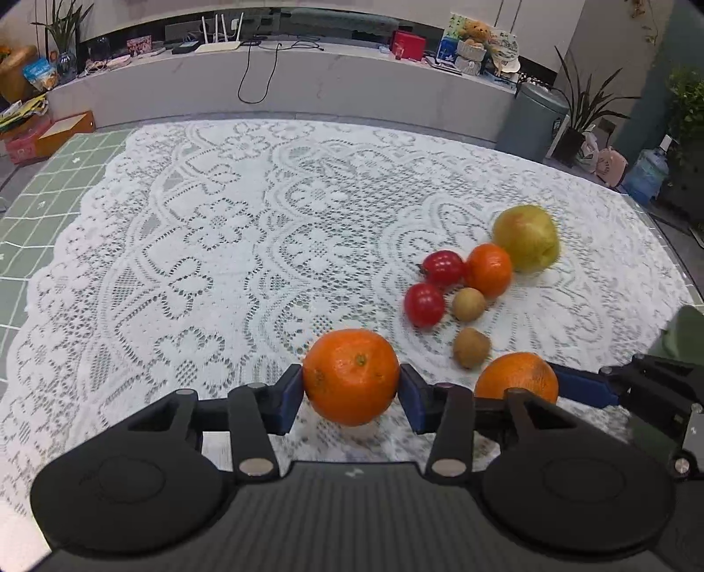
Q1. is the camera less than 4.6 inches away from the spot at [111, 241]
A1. No.

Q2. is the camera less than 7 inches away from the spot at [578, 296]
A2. No.

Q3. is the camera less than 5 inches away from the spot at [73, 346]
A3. No.

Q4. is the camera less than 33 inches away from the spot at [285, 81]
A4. No.

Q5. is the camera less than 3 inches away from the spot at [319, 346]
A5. No.

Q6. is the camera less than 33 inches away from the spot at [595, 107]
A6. No.

